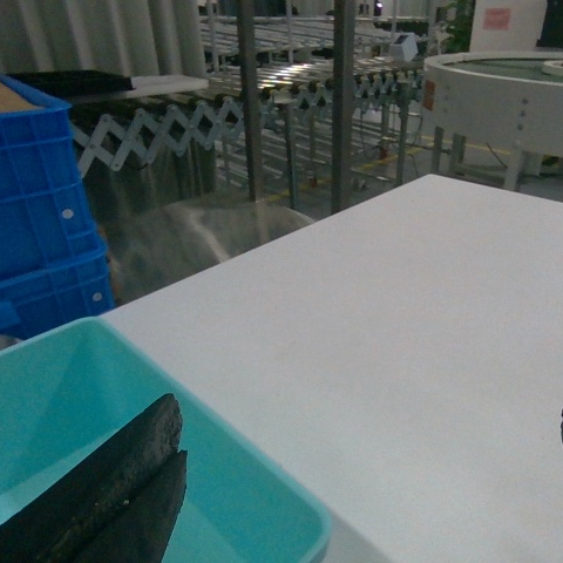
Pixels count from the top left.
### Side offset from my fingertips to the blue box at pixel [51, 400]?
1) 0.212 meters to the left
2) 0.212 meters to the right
1

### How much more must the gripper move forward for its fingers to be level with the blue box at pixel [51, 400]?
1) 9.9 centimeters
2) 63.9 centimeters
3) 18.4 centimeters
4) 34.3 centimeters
3

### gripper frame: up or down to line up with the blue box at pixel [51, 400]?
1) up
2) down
2

